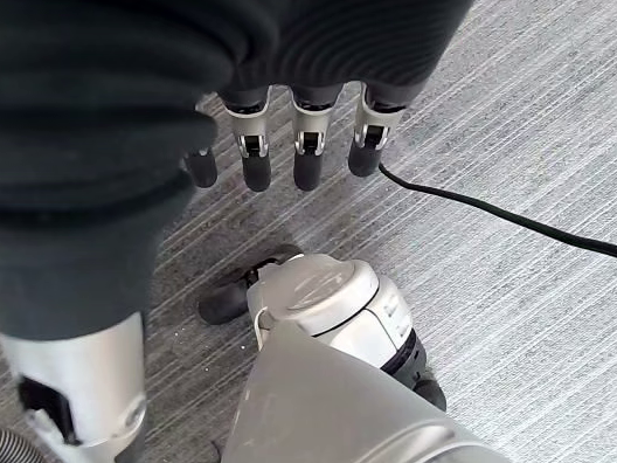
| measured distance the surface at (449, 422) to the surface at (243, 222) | 45.9 cm |
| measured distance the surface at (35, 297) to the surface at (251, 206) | 52.2 cm |
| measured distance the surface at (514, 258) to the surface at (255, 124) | 59.5 cm |
